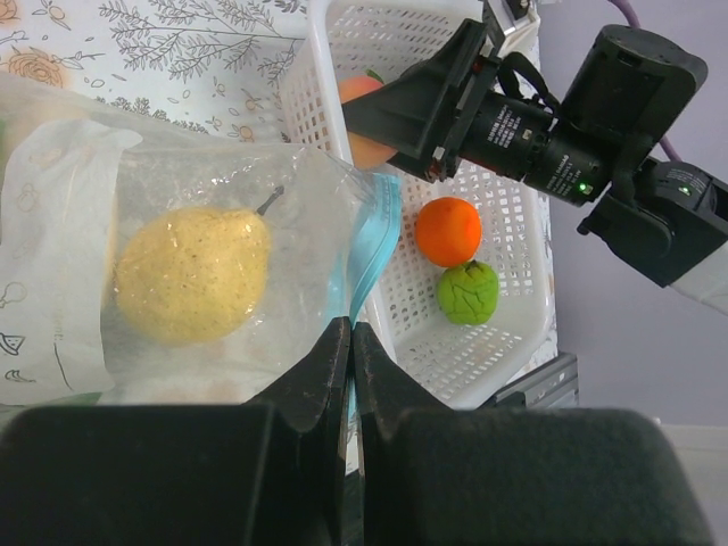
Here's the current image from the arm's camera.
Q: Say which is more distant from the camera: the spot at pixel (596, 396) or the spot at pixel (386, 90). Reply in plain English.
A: As for the spot at pixel (596, 396) and the spot at pixel (386, 90), the farther away is the spot at pixel (596, 396).
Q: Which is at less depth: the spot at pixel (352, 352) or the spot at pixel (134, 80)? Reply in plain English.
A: The nearer to the camera, of the spot at pixel (352, 352) and the spot at pixel (134, 80), is the spot at pixel (352, 352).
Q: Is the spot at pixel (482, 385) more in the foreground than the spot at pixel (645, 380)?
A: Yes.
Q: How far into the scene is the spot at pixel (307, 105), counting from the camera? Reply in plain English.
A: The spot at pixel (307, 105) appears at a camera distance of 330 millimetres.
